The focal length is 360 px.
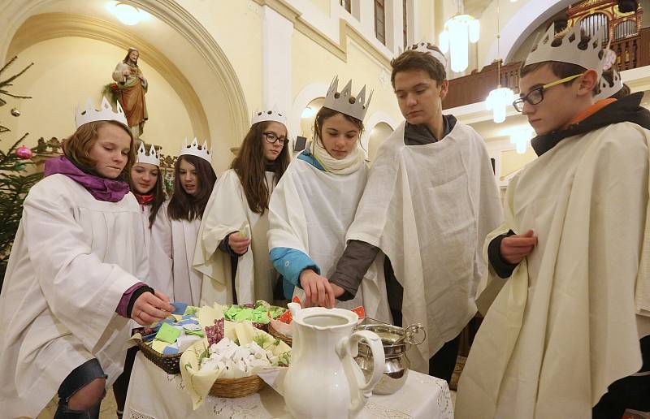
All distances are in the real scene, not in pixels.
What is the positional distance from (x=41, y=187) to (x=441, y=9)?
41.5ft

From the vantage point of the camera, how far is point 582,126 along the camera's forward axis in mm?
1212

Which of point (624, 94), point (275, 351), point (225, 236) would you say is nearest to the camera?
point (275, 351)

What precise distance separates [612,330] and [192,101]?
5.89 meters

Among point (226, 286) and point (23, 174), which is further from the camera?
point (23, 174)

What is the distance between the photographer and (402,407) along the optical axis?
899 mm

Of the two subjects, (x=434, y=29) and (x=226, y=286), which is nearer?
(x=226, y=286)

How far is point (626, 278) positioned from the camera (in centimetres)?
102

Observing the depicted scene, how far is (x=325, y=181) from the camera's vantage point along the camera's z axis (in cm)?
173

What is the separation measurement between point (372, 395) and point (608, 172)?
97 cm

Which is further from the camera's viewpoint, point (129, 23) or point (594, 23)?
point (594, 23)

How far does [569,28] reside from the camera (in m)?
1.26

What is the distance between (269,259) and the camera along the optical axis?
90.1 inches

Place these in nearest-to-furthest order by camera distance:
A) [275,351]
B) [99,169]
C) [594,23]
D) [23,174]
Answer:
[275,351] < [99,169] < [23,174] < [594,23]

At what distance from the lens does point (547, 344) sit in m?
1.16

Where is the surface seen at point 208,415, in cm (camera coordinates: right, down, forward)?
(-31, 55, 94)

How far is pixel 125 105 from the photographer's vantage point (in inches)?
182

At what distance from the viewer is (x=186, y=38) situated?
15.1 ft

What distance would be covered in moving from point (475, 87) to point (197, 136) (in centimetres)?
794

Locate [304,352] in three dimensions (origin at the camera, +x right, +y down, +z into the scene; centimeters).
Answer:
(-5, 32, 79)

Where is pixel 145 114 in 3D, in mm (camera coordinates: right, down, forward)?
(-2403, -1264, 4746)

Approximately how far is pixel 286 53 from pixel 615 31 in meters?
11.9

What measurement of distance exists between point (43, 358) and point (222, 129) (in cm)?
436
